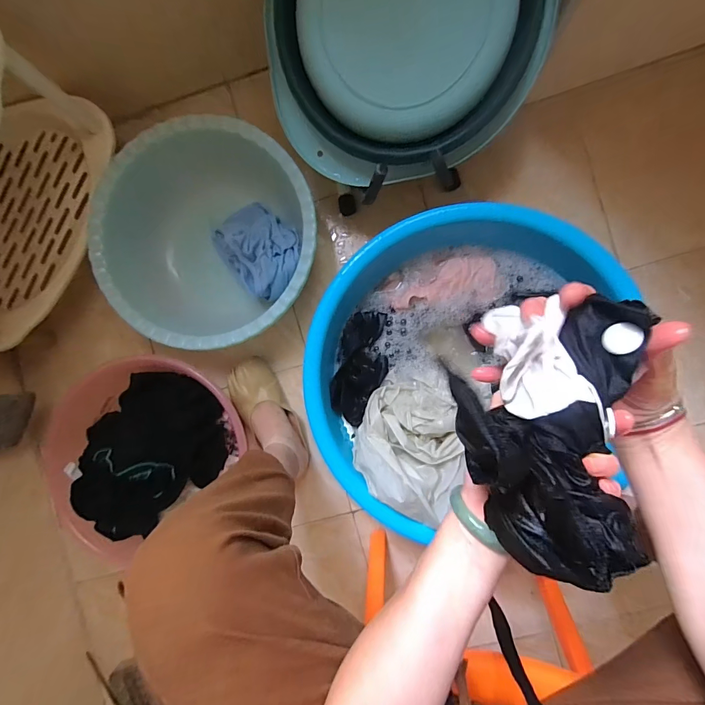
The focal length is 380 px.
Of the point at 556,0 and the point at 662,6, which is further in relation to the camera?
the point at 662,6

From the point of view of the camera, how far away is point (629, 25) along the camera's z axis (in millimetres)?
557

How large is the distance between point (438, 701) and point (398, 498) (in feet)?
0.839

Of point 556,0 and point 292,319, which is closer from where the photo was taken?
point 556,0

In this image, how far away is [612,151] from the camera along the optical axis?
26.22 inches

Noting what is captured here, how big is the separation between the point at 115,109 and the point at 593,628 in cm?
127.8

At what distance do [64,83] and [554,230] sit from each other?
0.800 meters

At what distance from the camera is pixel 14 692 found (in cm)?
61.6

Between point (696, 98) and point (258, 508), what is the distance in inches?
37.76

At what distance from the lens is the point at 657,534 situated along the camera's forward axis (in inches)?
11.77

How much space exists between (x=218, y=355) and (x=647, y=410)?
2.251ft

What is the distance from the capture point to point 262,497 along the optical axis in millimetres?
402

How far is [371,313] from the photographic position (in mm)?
634

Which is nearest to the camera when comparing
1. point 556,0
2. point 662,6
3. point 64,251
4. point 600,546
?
point 600,546

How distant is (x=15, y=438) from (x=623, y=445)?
3.107ft

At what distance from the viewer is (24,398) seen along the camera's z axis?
0.705 m

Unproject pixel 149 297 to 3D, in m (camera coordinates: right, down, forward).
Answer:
(-0.363, -0.099, 0.675)

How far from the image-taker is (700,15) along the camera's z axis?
58.1 cm

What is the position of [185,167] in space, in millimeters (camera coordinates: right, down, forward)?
(-302, -333, 681)

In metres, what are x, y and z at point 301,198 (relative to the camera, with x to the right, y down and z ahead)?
(-0.082, -0.249, 0.610)

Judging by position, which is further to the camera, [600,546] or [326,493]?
[326,493]

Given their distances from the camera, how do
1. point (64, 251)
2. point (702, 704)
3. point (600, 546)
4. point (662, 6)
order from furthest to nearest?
point (64, 251) > point (662, 6) > point (702, 704) > point (600, 546)

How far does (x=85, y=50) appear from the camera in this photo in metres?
0.600
